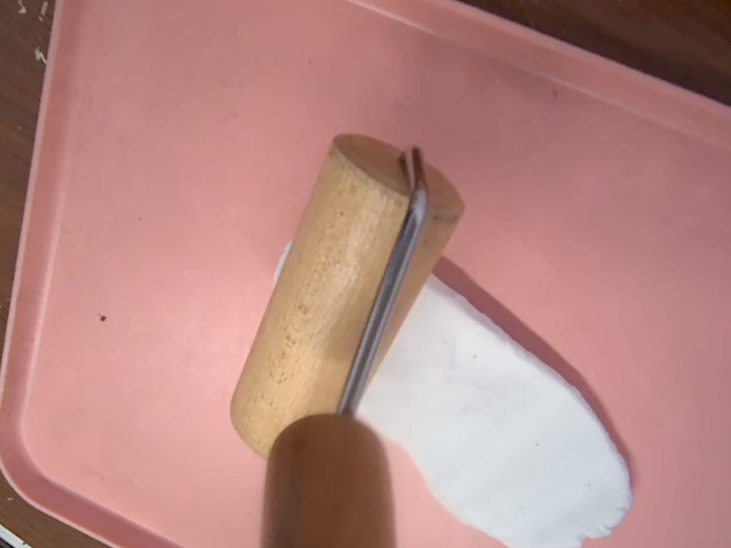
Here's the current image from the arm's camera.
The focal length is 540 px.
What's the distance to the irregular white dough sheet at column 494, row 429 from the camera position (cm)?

Roughly 23.5 cm.

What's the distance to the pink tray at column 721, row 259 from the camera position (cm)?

Roughly 22.6 cm.

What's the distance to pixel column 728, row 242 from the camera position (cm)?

Roughly 22.5 cm.

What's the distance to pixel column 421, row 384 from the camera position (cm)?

Roughly 23.5 cm.

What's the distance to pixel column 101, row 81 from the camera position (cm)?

Roughly 23.1 cm.

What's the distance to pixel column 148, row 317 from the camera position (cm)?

Roughly 24.7 cm.

